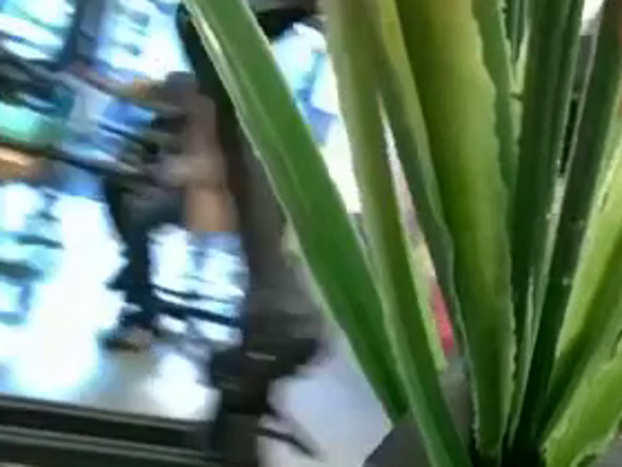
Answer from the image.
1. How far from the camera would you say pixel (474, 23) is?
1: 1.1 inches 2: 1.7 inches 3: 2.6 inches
3: 2.6 inches
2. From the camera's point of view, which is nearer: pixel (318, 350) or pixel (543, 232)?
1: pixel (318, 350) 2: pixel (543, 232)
2: pixel (543, 232)
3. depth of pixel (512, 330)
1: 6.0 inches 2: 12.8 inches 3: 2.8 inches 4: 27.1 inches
3: 2.8 inches
